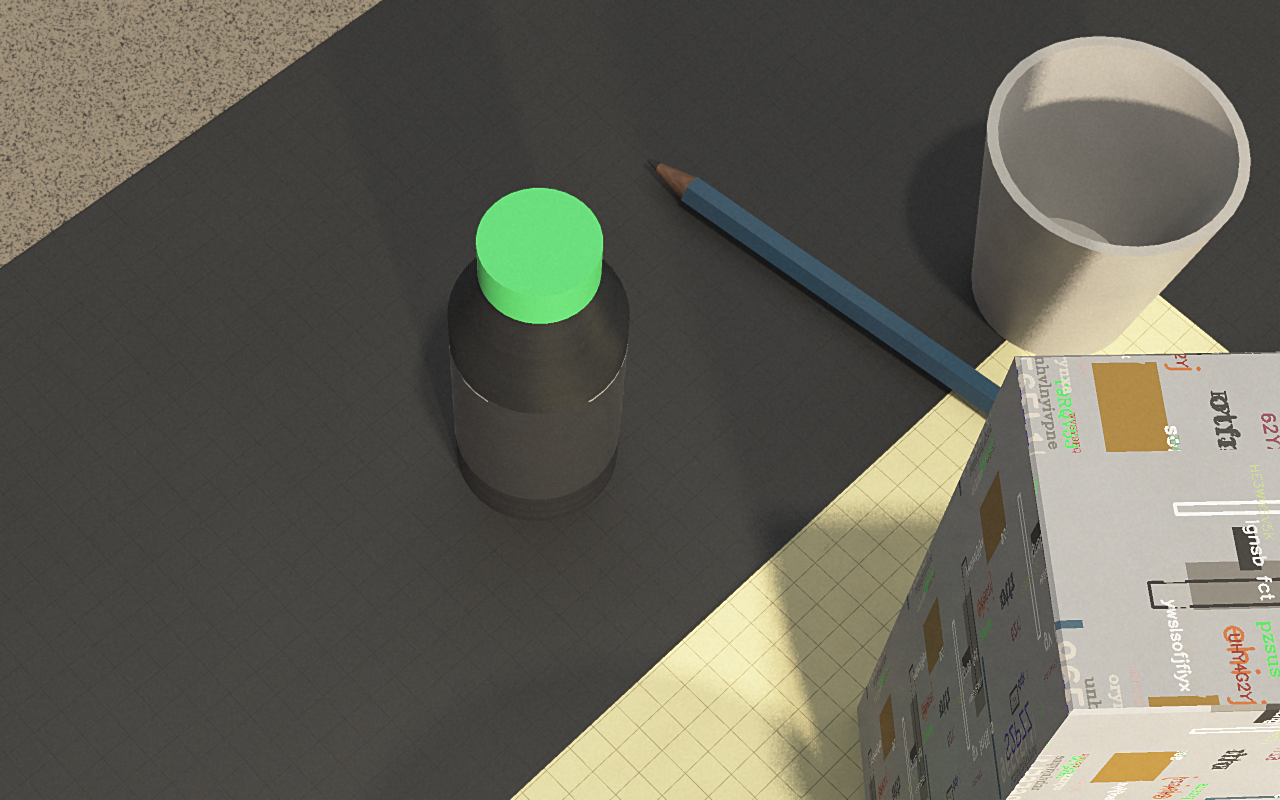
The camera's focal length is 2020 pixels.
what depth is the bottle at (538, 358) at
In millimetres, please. About 489 mm.
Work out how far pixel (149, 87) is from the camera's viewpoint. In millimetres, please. The depth is 1464 mm.
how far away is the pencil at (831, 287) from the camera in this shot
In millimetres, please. The depth is 593 mm.
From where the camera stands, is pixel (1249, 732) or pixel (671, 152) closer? Pixel (1249, 732) is nearer the lens.
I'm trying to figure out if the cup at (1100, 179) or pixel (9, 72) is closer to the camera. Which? That's the cup at (1100, 179).
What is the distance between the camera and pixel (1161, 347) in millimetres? 600 mm.
